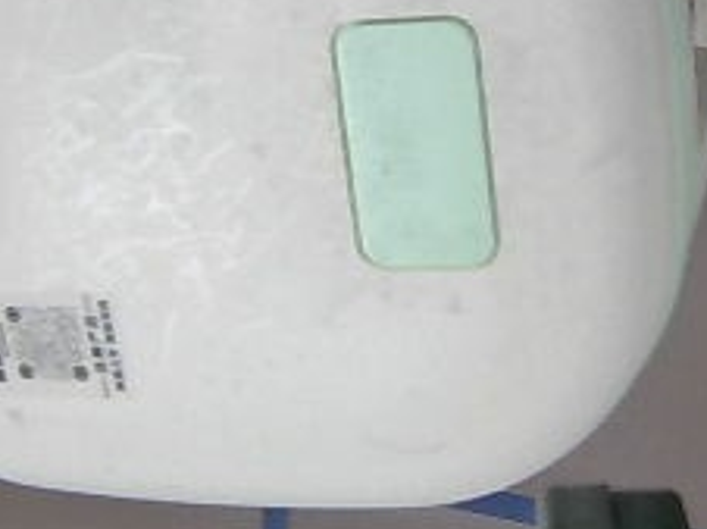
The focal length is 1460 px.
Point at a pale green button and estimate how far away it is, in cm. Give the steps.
Location: (411, 76)
Edges: (402, 21), (429, 267)
Size in the image = √((429 − 402)² + (267 − 21)²) = 247 px
Actual size ≈ 4.4 cm
Depth = focal length × actual size ÷ size in the image = 1460 × 4.4 ÷ 247 = 26.0 cm
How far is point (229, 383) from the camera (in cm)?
27.0
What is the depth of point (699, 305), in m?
0.44
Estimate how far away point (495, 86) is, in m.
0.25
